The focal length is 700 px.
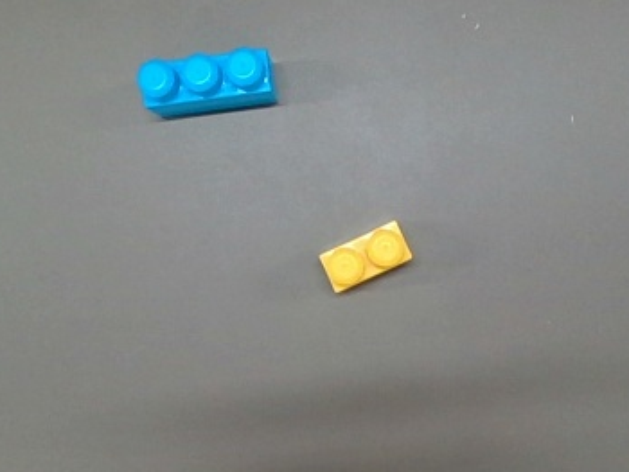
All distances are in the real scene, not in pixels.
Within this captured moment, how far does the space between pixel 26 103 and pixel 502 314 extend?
0.410 m

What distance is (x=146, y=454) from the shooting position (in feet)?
1.817

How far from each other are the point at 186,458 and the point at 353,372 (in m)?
0.152

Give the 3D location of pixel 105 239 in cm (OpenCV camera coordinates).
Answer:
(-16.5, 0.4, 55.9)

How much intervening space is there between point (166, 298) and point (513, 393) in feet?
0.933

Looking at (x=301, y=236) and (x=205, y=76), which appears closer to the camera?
(x=205, y=76)

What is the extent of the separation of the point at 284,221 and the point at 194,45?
0.153m

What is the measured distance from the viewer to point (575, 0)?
538 mm

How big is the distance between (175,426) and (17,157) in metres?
0.248

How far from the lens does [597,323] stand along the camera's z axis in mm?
532

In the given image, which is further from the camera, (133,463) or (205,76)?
(133,463)

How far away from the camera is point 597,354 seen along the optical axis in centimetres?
53.2

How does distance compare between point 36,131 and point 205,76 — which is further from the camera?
point 36,131

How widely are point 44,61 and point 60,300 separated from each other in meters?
0.188

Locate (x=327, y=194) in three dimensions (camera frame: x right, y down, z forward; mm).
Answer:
(11, -31, 548)

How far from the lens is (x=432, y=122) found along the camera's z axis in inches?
21.40

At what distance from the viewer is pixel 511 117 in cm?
54.0

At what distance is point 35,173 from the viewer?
56.3 centimetres

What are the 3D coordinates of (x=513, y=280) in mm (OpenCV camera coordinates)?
(155, 35, 537)

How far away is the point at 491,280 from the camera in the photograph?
21.20 inches

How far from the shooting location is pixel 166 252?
556 mm
